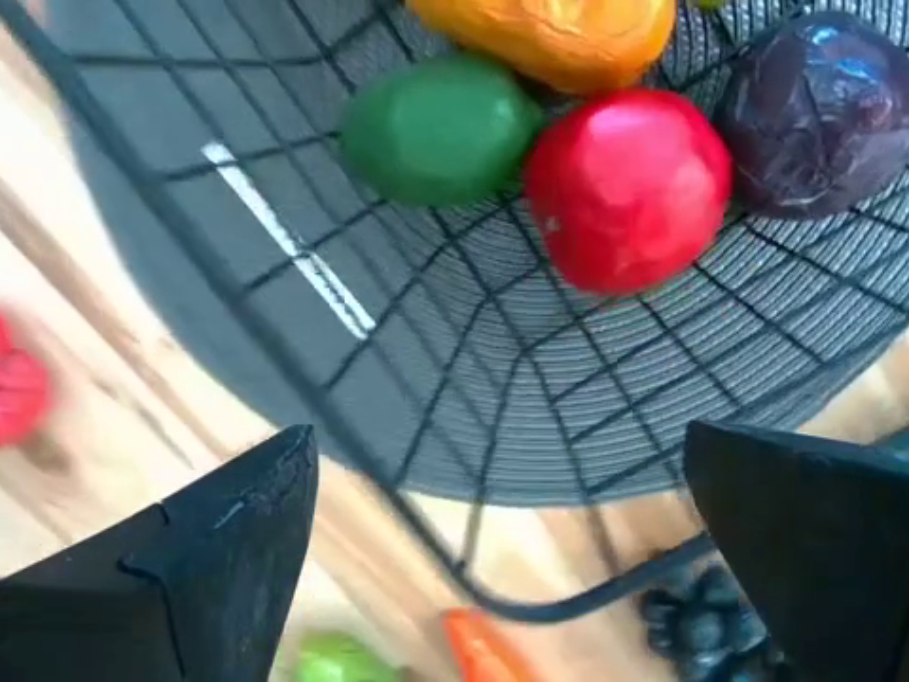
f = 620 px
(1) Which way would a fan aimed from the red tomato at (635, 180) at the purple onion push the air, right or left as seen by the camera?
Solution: right
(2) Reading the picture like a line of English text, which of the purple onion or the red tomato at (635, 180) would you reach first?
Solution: the red tomato
